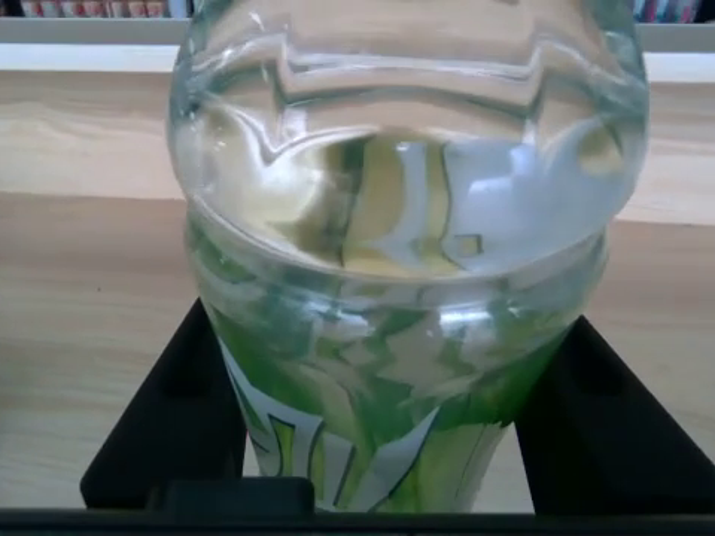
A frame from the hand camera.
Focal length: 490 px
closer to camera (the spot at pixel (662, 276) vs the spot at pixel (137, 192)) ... the spot at pixel (662, 276)
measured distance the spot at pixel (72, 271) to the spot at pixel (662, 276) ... 18 inches
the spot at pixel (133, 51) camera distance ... 13 inches
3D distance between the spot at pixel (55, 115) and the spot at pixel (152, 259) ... 7 inches
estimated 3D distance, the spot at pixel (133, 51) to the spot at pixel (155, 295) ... 7 inches
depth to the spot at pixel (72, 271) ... 15 inches
